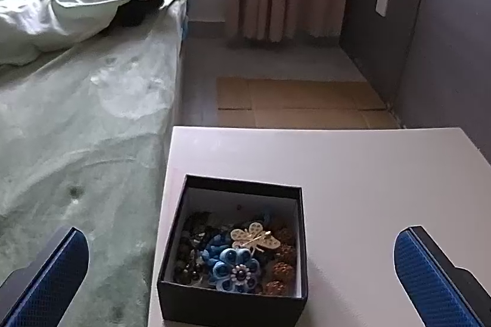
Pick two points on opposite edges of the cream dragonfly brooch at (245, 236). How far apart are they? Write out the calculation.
Physical size: about 3.5 cm
Opposite edges: (230, 236), (273, 236)
Size in pixels = 273 - 230 = 43 px
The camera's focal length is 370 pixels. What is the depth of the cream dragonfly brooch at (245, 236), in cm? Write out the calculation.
Distance from the camera = focal length * physical size / size in pixels = 370 * 3.5 / 43 = 30.1 cm
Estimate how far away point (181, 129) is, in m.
0.471
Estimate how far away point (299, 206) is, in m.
0.300
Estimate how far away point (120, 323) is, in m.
0.251
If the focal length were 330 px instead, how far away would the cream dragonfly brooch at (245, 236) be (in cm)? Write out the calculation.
Distance from the camera = focal length * physical size / size in pixels = 330 * 3.5 / 43 = 26.9 cm
